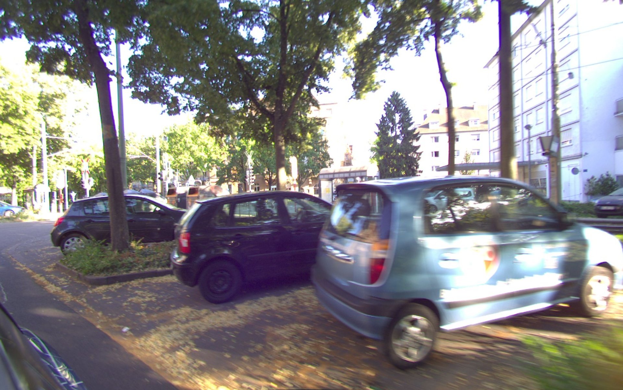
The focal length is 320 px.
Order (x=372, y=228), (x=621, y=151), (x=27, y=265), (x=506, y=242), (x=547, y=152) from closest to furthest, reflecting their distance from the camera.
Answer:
(x=506, y=242)
(x=372, y=228)
(x=27, y=265)
(x=621, y=151)
(x=547, y=152)

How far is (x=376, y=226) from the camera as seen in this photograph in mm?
3083

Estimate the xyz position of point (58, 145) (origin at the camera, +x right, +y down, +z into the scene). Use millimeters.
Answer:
(-24518, -4629, 32051)

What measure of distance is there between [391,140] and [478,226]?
4065 cm

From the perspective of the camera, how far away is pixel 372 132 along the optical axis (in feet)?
143

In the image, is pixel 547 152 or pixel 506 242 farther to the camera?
pixel 547 152

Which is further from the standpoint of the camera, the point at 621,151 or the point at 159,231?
the point at 621,151

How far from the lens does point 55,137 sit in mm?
32103

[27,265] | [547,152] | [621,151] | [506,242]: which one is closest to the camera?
[506,242]

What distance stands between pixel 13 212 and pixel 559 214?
119 ft

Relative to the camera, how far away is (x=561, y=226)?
326cm

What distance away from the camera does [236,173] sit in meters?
66.7

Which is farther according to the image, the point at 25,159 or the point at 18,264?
the point at 25,159

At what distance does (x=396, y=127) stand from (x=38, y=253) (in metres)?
42.4

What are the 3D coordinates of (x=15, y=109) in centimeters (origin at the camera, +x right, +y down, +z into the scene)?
(-2309, -647, 2568)

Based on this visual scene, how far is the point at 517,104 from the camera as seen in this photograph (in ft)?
21.8

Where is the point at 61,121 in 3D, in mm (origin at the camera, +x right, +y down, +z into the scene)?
(-22569, -6488, 29807)

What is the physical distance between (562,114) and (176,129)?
139ft

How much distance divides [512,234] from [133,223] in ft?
27.2

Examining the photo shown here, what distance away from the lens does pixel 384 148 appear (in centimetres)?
4142

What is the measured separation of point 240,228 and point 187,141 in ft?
126

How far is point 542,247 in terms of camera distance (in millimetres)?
2976

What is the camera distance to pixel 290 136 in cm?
1101
